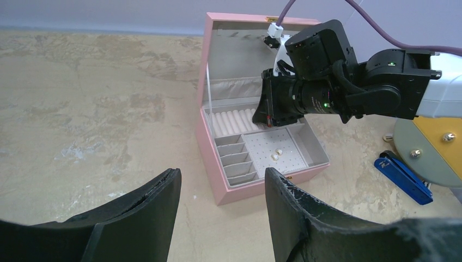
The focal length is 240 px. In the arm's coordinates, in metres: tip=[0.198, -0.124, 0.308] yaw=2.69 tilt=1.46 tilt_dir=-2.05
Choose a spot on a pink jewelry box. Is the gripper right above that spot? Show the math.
Pink jewelry box: pixel (239, 144)
Spot straight below the gripper: (181, 252)
Offset right in the picture ≈ 0.079 m
Offset up in the picture ≈ 0.173 m
Picture right, in the arm's axes = (cos(yaw), sin(yaw)) = (cos(2.69), sin(2.69)) = (-0.900, 0.436)
Picture up, in the arm's axes = (-sin(yaw), cos(yaw)) = (-0.436, -0.900)
Move = offset right × picture right + offset up × picture up = 0.079 × (-0.900, 0.436) + 0.173 × (-0.436, -0.900) = (-0.147, -0.121) m
New position = tip + move = (0.198, -0.124) + (-0.147, -0.121) = (0.051, -0.245) m
Distance to move = √((-0.147)² + (-0.121)²) = 0.190 m
Lined up (within 0.02 m)? 0.190 ≥ 0.02, so no
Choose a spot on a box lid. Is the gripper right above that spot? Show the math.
Box lid: pixel (238, 55)
Spot straight below the gripper: (181, 252)
Offset right in the picture ≈ 0.046 m
Offset up in the picture ≈ 0.291 m
Picture right, in the arm's axes = (cos(yaw), sin(yaw)) = (cos(2.69), sin(2.69)) = (-0.900, 0.436)
Picture up, in the arm's axes = (-sin(yaw), cos(yaw)) = (-0.436, -0.900)
Move = offset right × picture right + offset up × picture up = 0.046 × (-0.900, 0.436) + 0.291 × (-0.436, -0.900) = (-0.168, -0.242) m
New position = tip + move = (0.198, -0.124) + (-0.168, -0.242) = (0.030, -0.366) m
Distance to move = √((-0.168)² + (-0.242)²) = 0.295 m
Lined up (within 0.02 m)? 0.295 ≥ 0.02, so no
